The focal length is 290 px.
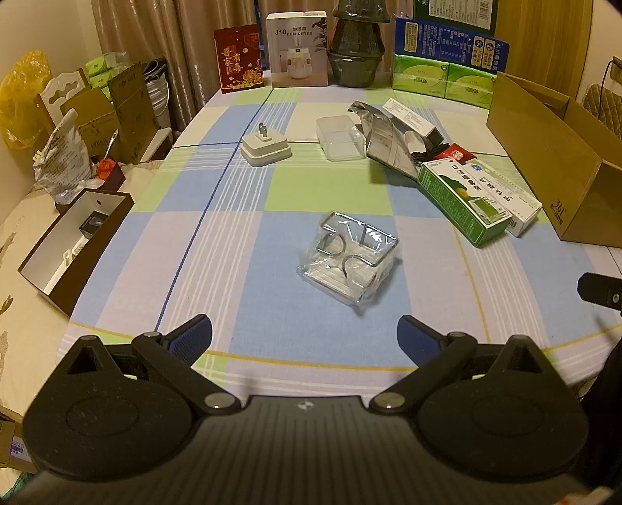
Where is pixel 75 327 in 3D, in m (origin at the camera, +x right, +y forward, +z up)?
(-0.230, 0.215, -0.081)

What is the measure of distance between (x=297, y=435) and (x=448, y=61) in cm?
71.1

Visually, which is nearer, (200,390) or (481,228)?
(200,390)

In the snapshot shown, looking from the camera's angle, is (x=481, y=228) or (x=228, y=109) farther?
(x=228, y=109)

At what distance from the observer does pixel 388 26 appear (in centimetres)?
49.6

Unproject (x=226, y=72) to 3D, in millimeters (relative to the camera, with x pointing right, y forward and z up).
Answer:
(-178, 555, 397)

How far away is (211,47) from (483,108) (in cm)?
140.0

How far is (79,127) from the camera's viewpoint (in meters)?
0.809

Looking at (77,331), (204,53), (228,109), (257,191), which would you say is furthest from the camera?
(204,53)

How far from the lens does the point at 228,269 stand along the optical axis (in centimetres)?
26.5

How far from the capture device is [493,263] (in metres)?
0.253

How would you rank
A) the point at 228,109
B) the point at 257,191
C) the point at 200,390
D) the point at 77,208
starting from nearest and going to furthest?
the point at 200,390 → the point at 257,191 → the point at 228,109 → the point at 77,208

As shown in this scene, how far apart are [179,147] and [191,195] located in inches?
6.23

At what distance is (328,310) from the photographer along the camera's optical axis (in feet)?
0.762

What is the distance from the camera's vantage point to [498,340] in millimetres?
198

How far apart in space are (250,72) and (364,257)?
1.820 feet

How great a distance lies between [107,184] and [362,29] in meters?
0.876

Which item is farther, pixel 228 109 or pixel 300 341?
pixel 228 109

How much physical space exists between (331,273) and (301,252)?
0.045 meters

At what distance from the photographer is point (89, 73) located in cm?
88.4

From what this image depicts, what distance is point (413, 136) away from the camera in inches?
15.77

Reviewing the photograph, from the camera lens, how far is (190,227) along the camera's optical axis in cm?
30.6

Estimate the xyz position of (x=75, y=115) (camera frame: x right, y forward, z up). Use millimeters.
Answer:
(-816, 705, 467)
